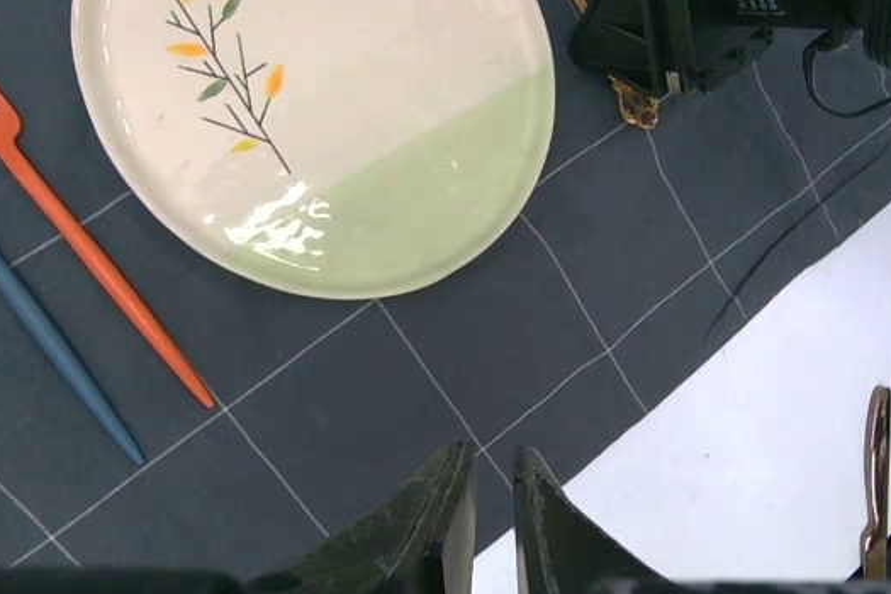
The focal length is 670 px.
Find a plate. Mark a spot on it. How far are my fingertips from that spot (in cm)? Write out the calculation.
Where the fingertips would meet: pixel (492, 455), depth ≈ 15.0 cm
Plate: pixel (338, 129), depth ≈ 30.6 cm
Ahead = object depth - fingertip depth = 30.6 - 15.0 = 15.6 cm
Right of the fingertips ≈ -7.6 cm
Down from the fingertips ≈ -13.3 cm
Distance = √(ahead² + right² + down²) = √(15.6² + (-7.6)² + (-13.3)²) = 21.9 cm
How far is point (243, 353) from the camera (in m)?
0.303
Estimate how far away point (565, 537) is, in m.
0.090
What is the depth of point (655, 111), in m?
0.367
